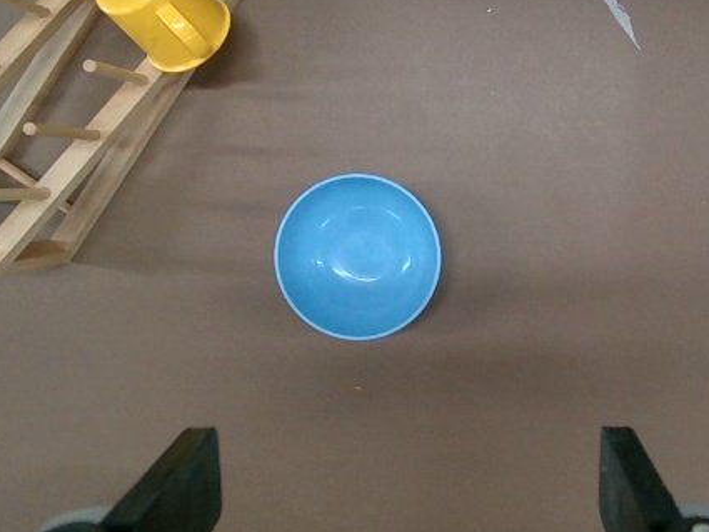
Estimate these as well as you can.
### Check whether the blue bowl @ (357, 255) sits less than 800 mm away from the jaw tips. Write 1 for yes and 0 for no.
1

